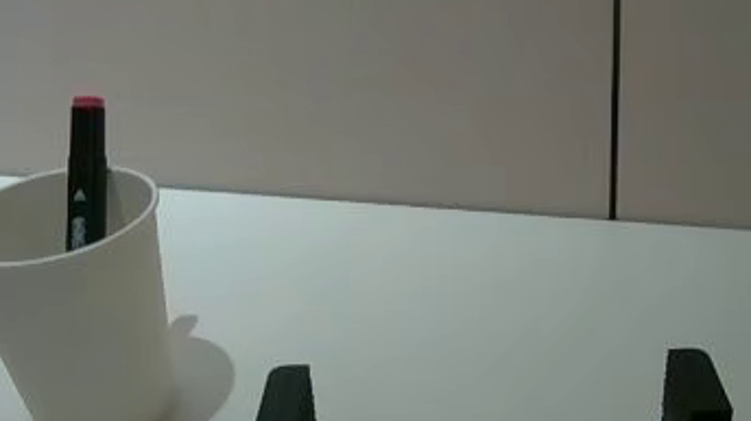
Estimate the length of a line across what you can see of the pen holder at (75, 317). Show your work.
True size ~ 13.0 cm
Edge pixels: (27, 178), (158, 420)
Size in the image = sqrt((158 - 27)**2 + (420 - 178)**2) = 275 px
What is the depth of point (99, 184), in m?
0.402
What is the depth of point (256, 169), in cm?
61.3
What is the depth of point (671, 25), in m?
0.501
